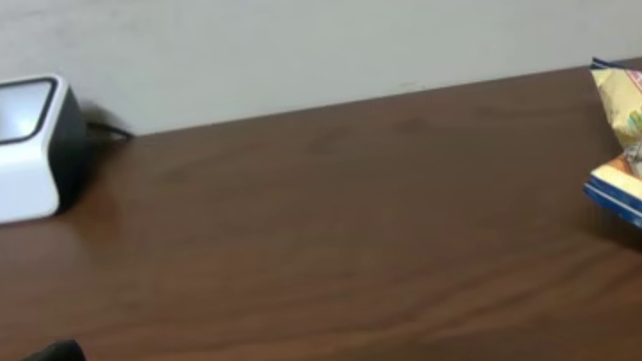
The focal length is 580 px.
A string stretched from the point at x=578, y=120 to the point at x=363, y=299 would measure 287 mm.
The straight-line distance between the point at x=365, y=2 and the point at x=182, y=27 is 180 mm.
